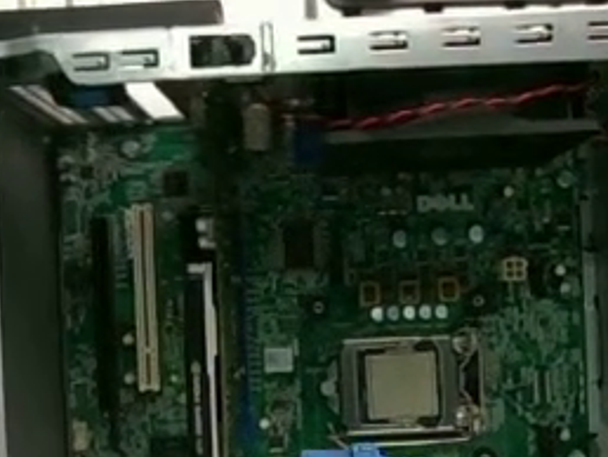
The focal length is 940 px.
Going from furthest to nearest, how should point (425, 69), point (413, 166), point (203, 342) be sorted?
point (413, 166) → point (203, 342) → point (425, 69)

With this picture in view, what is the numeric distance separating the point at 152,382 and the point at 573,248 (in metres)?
0.20

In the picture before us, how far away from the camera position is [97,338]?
43.3cm

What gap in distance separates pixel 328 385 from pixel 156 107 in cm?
14.7

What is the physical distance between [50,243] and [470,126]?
8.59 inches

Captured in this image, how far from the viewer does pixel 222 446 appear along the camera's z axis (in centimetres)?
36.0

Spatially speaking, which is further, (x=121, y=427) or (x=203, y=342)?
(x=121, y=427)

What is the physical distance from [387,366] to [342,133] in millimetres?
161

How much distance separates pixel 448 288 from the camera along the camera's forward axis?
1.413 ft

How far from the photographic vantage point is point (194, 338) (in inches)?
14.41

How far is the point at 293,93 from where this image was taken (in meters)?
0.31

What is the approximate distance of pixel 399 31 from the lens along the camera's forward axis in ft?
0.94

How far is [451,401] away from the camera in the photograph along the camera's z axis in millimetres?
426

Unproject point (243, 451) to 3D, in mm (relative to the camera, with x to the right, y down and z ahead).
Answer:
(-28, 104, 430)

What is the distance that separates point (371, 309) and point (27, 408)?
16.7 centimetres

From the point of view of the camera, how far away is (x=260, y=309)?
43.5 cm

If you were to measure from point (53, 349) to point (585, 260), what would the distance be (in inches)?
9.86

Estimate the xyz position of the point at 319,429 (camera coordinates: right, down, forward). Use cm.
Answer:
(0.7, 9.4, 43.0)

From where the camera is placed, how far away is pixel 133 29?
11.38 inches

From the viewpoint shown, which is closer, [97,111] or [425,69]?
[425,69]

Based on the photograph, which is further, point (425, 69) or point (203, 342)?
point (203, 342)

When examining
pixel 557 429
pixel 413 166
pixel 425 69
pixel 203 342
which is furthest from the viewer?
pixel 557 429

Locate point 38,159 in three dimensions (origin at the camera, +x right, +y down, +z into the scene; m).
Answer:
(-0.118, -0.030, 0.418)
